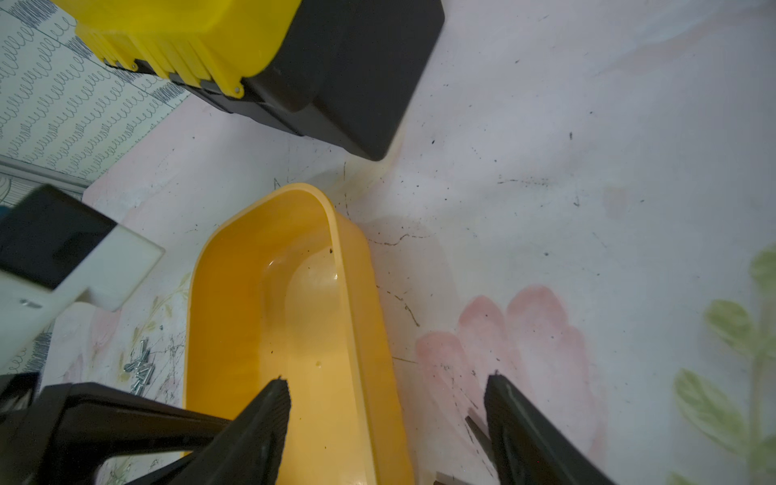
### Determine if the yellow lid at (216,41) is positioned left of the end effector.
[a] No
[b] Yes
b

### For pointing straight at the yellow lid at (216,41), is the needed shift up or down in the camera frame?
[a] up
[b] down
a

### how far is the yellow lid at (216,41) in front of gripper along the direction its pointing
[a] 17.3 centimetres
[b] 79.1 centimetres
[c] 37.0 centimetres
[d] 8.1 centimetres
d

